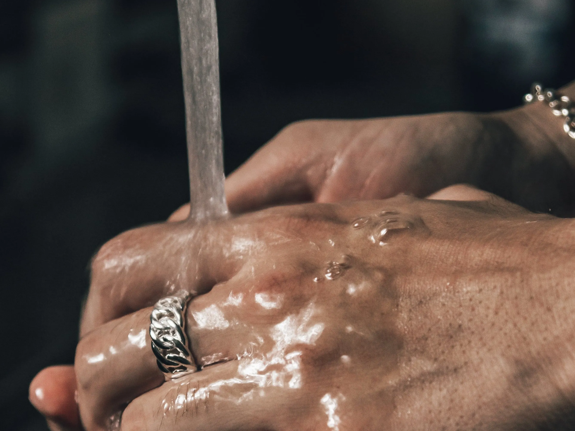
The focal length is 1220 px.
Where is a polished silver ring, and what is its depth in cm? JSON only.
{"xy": [171, 336], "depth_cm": 29.7}
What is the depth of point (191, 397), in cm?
28.7
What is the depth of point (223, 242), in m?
0.311
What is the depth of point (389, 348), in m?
0.273
